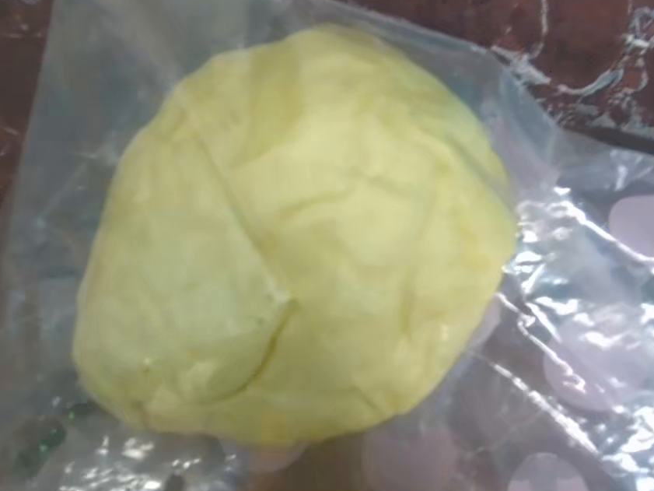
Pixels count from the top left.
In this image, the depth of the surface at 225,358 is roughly 0.098 metres.
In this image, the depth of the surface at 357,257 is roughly 0.100 metres.
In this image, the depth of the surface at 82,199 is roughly 0.130 metres.
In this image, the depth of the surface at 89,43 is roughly 0.129 metres.
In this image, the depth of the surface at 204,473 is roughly 0.138 metres.
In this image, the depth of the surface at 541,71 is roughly 0.153 metres.
